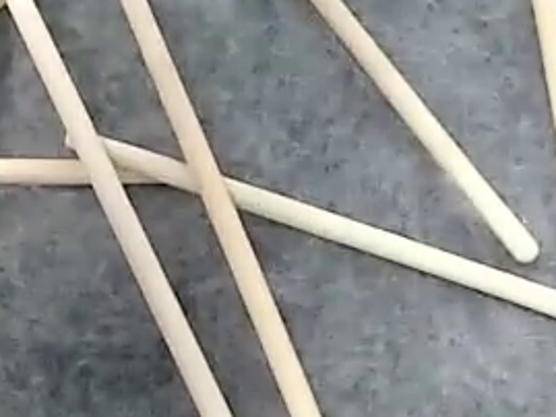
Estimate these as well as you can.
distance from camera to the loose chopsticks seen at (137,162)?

20.8 centimetres

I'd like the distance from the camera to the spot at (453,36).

23.6 centimetres

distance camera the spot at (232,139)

21.8 centimetres

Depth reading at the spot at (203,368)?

19.1 centimetres

